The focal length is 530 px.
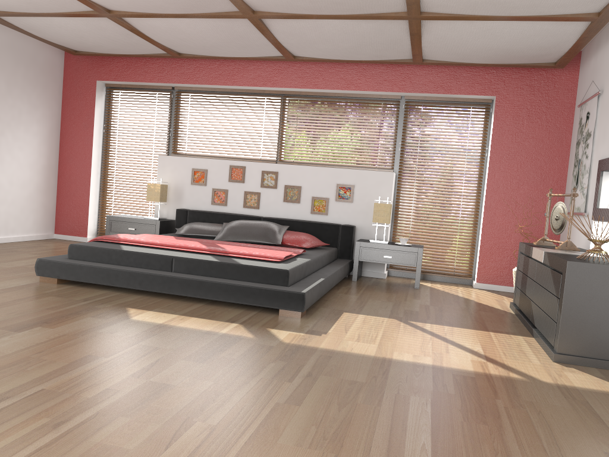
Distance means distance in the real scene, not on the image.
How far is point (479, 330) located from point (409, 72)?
3260mm

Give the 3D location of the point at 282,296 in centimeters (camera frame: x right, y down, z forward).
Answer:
(-16, 48, 368)

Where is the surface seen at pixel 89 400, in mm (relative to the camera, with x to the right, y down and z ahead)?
(-829, 664, 2033)

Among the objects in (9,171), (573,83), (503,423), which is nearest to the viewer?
(503,423)

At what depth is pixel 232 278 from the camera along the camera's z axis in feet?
12.9

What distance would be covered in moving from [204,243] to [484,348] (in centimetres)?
249

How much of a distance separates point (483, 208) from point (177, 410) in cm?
459

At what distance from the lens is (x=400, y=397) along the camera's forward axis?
235cm

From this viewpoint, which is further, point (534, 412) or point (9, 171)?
point (9, 171)

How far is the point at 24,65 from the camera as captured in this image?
246 inches

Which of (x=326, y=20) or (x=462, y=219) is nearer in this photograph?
(x=326, y=20)

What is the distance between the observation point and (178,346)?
281 centimetres

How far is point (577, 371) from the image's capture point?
118 inches

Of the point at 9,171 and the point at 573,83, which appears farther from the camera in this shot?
the point at 9,171

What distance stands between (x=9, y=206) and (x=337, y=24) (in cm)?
440

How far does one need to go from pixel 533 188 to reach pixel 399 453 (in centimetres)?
455

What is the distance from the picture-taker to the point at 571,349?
10.3 feet

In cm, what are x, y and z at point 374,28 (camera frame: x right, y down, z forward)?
(61, -174, 460)

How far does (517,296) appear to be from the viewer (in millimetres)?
4588

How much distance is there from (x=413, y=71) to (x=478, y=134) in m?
1.01

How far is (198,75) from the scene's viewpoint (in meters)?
6.48

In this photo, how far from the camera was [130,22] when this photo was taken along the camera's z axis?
5109 millimetres

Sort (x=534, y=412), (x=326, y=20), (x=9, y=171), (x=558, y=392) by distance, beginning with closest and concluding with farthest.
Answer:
(x=534, y=412) < (x=558, y=392) < (x=326, y=20) < (x=9, y=171)
